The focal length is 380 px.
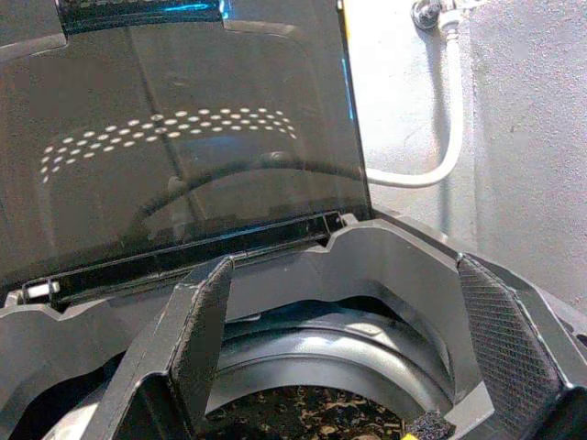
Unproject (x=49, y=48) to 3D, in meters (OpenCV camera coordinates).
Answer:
(-0.227, -0.158, 0.340)

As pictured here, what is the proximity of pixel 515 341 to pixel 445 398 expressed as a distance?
0.365 metres

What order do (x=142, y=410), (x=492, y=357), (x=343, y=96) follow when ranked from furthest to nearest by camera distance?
(x=343, y=96) > (x=492, y=357) > (x=142, y=410)

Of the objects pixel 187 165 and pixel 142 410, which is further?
pixel 187 165

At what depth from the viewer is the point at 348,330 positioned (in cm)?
46.5

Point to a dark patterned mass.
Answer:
[303, 412]

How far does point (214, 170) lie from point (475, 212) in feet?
1.867

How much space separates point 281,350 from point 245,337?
5.2cm

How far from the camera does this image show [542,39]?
56.6cm

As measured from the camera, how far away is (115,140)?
38.1cm

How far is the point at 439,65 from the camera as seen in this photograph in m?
0.668

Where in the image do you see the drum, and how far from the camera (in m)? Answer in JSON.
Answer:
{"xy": [303, 363], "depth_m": 0.499}

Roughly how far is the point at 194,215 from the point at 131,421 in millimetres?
373

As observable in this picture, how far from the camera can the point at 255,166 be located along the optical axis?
429 millimetres

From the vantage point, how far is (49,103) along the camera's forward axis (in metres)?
0.353

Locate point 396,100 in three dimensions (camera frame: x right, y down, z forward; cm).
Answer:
(18.1, -21.2, 65.7)

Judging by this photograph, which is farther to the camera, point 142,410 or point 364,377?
point 364,377

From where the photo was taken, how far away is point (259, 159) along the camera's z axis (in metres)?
0.429

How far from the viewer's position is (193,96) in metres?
0.391
